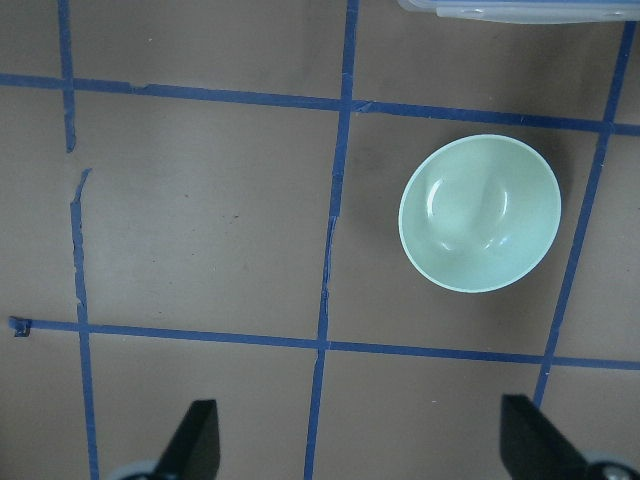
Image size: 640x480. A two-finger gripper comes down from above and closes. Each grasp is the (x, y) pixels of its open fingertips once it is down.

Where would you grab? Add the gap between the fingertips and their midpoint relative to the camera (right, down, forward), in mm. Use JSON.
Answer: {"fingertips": [[475, 200], [528, 136]], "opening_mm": 69, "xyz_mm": [157, -62, 408]}

